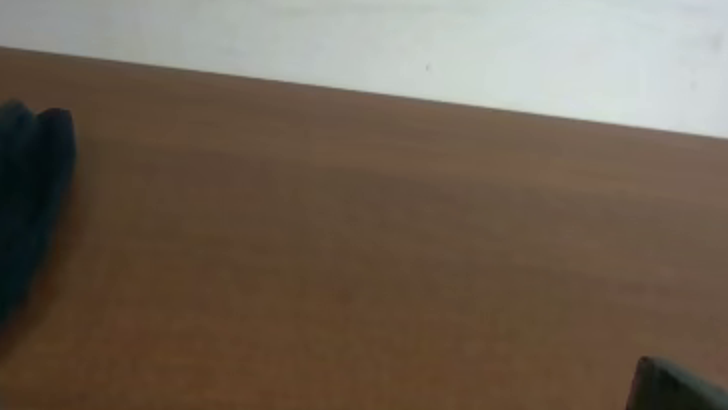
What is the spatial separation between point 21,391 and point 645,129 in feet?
1.98

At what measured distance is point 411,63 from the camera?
0.62m

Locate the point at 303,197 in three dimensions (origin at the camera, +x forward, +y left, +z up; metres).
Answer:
(0.455, 0.043, 0.006)

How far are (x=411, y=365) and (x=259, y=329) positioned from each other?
8.1 cm

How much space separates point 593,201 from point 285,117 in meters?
0.26

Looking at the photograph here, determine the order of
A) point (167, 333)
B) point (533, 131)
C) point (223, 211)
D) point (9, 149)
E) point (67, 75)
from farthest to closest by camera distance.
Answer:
point (533, 131)
point (67, 75)
point (223, 211)
point (9, 149)
point (167, 333)

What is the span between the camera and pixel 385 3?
1.916 feet

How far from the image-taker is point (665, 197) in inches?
21.88

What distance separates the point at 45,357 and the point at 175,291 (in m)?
0.07

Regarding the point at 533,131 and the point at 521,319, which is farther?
the point at 533,131

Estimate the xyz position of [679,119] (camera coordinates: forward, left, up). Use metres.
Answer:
(0.673, -0.317, 0.088)

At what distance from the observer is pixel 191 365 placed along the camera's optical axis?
1.027 ft

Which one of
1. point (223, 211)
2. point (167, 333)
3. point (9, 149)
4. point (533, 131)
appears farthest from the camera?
point (533, 131)

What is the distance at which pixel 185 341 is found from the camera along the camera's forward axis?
325mm

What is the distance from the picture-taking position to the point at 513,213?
489mm

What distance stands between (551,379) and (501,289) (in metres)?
0.07

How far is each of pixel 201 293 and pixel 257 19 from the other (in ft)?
1.03

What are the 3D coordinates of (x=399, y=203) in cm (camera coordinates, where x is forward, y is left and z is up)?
(47.0, -2.4, 0.2)

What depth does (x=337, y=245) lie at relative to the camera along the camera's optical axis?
1.363 feet

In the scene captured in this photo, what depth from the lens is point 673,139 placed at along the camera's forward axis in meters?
0.66

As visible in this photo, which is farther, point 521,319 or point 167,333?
point 521,319

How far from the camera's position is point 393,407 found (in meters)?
0.32
